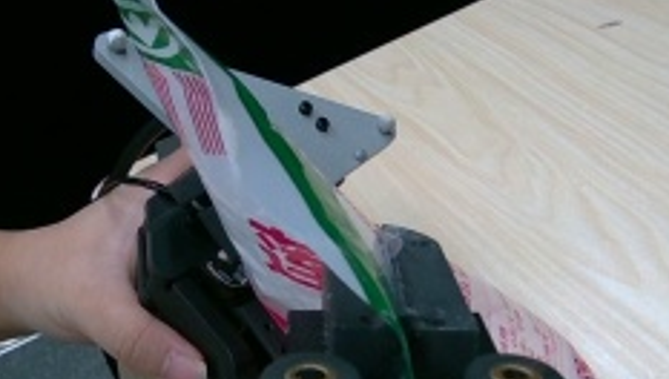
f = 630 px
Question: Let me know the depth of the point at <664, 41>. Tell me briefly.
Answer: The camera depth at the point at <664, 41> is 41.1 cm.

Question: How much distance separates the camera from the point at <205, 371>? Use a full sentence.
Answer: Along the camera's viewing axis, the point at <205, 371> is 21.3 cm out.

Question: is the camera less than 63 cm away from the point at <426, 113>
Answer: Yes

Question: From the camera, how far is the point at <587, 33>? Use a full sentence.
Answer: The z-distance from the camera to the point at <587, 33> is 44.5 cm.

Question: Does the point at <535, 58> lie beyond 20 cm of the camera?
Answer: Yes

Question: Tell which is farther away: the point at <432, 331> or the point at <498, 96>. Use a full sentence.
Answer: Of the two, the point at <432, 331> and the point at <498, 96>, the farther is the point at <498, 96>.

